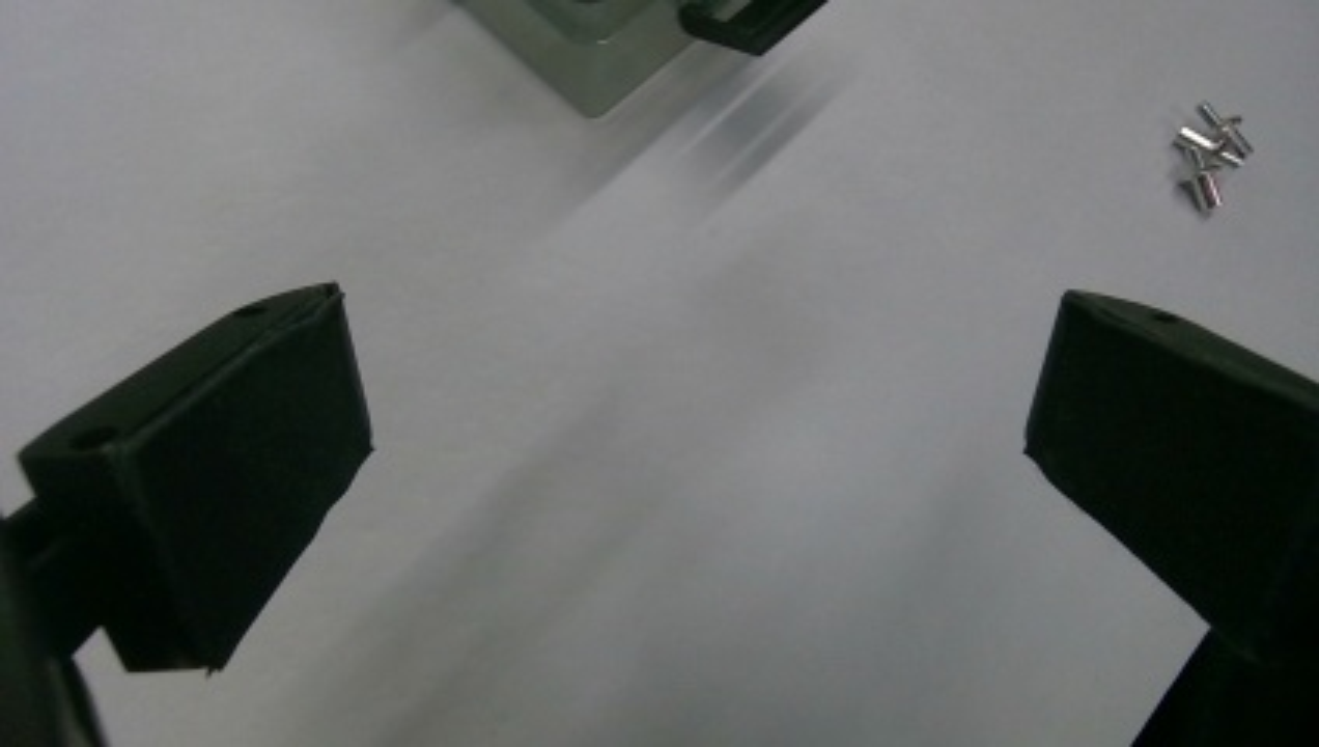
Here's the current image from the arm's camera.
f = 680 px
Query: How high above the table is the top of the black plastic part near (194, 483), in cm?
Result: 8.3 cm
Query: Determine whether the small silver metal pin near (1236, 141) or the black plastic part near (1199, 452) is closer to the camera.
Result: the black plastic part
